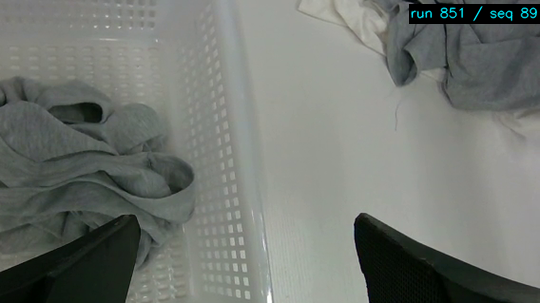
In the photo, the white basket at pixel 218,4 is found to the left of the gripper.
